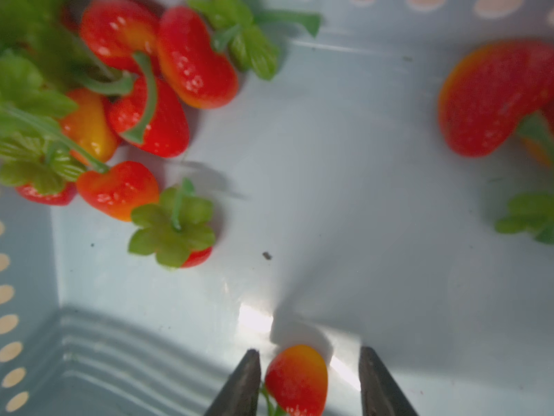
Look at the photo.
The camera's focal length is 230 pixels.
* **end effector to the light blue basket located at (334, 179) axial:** 1.7 centimeters
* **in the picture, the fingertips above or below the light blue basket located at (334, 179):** below
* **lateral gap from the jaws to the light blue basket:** 0.8 centimeters right
